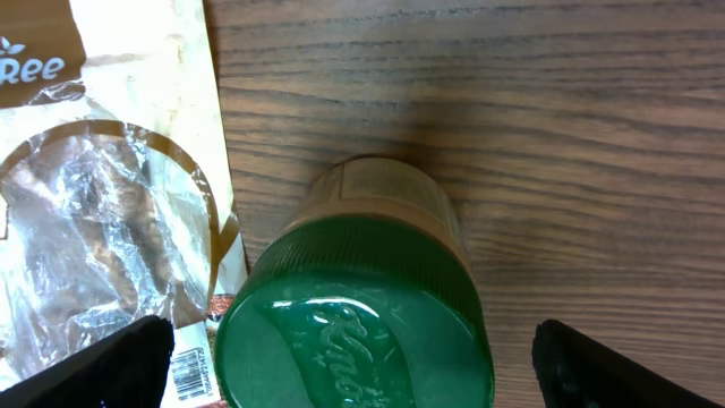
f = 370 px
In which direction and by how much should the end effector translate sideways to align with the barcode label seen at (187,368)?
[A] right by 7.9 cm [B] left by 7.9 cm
B
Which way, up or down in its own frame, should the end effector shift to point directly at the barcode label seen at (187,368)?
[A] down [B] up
A
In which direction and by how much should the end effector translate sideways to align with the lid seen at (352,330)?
left by 0.1 cm
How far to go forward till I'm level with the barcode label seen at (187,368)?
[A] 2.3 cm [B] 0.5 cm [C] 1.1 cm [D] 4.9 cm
D
